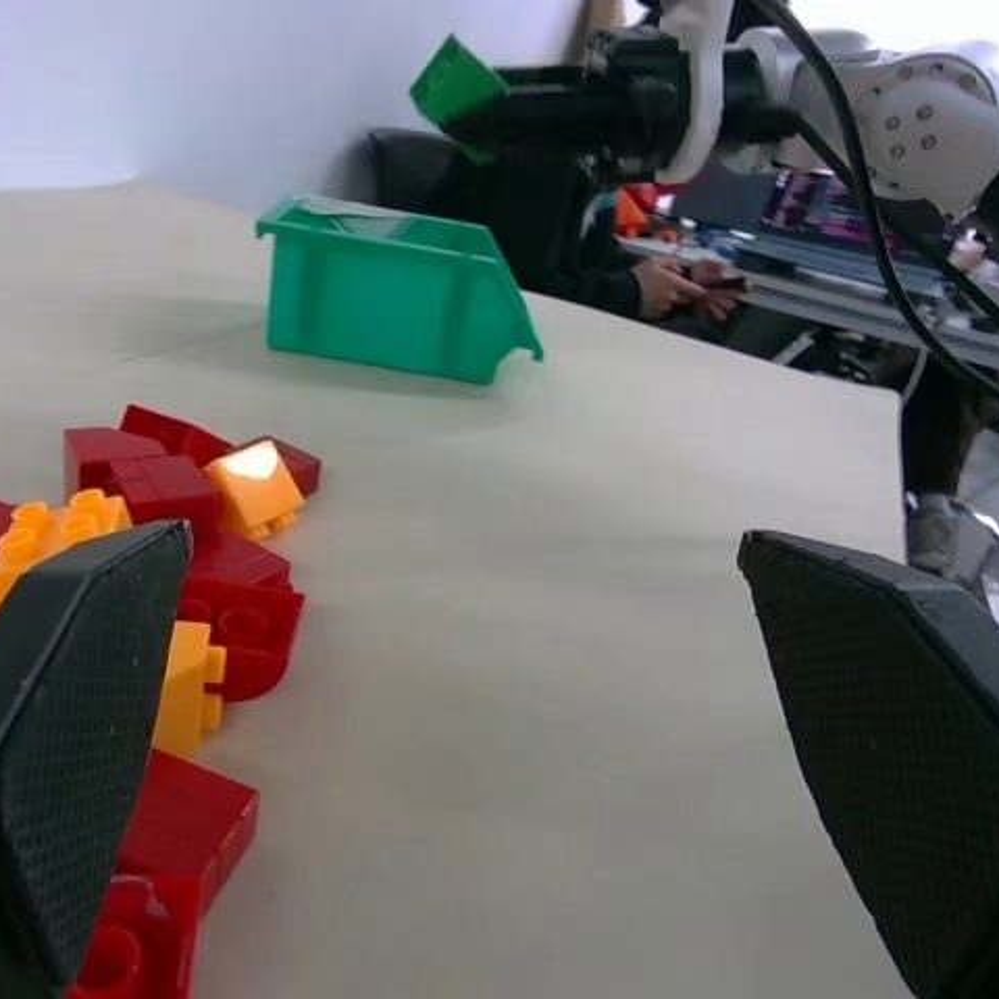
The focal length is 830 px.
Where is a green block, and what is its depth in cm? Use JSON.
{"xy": [375, 286], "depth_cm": 47.6}
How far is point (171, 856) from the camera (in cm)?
16.1
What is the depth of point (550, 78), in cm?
34.6
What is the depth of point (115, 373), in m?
0.429
